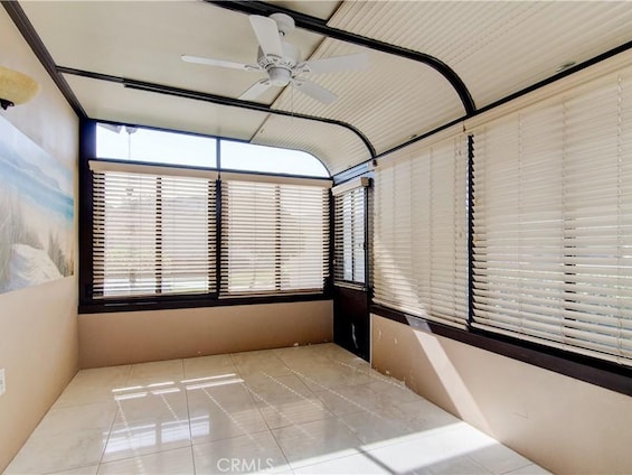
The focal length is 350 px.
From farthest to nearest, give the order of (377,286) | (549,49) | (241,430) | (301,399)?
(377,286) → (301,399) → (241,430) → (549,49)

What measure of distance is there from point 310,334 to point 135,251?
8.15 ft

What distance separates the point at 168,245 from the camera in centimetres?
435

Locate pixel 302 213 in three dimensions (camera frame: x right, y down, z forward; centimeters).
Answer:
(-18, -34, 498)

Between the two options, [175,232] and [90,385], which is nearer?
[90,385]

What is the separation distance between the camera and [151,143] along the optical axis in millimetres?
4375

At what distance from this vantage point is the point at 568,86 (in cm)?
206

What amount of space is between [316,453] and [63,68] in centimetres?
354

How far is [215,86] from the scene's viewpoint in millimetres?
3240

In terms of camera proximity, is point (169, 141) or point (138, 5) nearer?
point (138, 5)

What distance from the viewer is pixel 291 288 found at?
4.93m

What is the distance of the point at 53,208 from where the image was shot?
9.71 feet

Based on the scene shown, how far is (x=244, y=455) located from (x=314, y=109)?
3136 millimetres

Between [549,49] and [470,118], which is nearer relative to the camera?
[549,49]

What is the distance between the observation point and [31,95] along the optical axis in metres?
2.20

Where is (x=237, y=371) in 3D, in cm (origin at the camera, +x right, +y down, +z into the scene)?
(-87, 150, 396)

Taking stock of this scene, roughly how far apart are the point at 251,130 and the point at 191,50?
173 centimetres

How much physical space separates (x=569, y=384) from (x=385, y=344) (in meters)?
1.92

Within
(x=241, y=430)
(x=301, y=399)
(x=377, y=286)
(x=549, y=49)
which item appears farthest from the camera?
(x=377, y=286)

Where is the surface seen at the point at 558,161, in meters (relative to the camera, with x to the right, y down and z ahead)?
(1.53, -0.48, 2.15)

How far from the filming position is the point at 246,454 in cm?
239

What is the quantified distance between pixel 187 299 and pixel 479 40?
13.1ft

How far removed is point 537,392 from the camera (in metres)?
2.20
